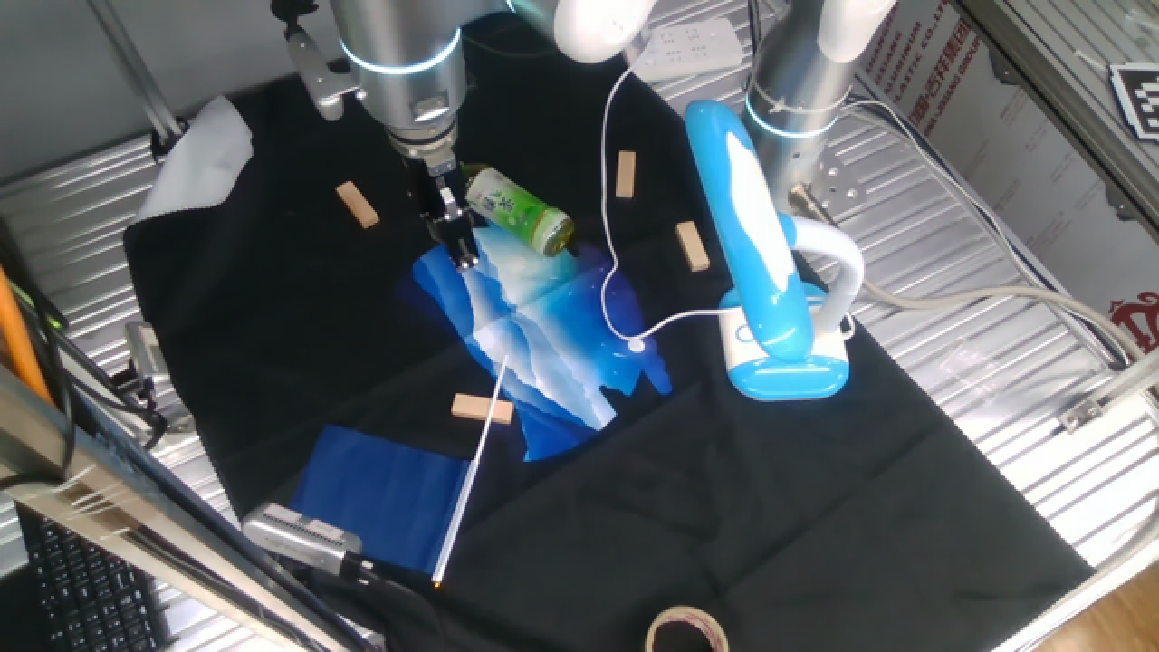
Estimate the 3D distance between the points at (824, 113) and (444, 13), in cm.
57.1
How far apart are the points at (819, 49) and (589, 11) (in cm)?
44.1
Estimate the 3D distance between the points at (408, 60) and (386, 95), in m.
0.05
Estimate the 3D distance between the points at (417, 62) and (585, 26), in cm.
14.9
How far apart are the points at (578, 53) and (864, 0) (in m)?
0.41
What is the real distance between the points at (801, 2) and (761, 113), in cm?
17.9
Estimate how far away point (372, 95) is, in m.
0.72
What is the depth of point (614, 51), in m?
0.67
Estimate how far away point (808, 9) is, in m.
0.92
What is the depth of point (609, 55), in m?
0.67
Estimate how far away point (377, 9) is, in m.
0.63
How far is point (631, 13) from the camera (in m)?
0.65
